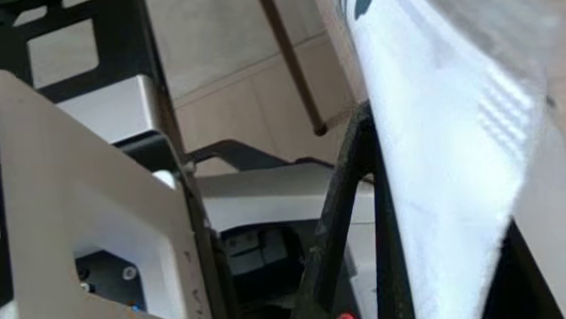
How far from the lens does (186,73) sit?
1.33m

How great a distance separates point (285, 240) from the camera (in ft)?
2.99

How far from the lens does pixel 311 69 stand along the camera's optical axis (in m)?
1.23

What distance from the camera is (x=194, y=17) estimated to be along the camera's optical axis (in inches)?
53.95

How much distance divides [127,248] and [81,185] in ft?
0.36

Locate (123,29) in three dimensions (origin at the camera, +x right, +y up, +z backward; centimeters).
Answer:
(-13.5, 11.3, -60.2)

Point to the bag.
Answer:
[453,139]

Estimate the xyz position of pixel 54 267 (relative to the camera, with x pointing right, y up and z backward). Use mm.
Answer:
(-99, -47, -312)

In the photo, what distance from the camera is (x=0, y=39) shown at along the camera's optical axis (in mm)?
633

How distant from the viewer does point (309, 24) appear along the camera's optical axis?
1.27 m

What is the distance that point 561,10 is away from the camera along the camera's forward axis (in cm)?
32.3

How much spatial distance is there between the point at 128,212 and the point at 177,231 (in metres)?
0.08

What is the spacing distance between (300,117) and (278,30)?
268 mm

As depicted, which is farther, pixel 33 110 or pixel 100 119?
pixel 100 119

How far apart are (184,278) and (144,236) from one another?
0.05m

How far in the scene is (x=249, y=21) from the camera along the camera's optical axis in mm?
1320
